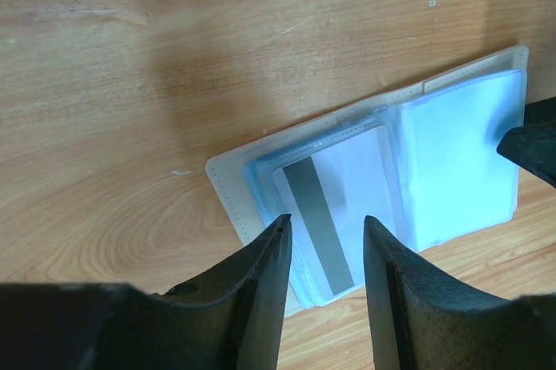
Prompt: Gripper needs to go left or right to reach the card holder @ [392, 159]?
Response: Right.

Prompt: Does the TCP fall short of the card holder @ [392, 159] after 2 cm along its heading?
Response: Yes.

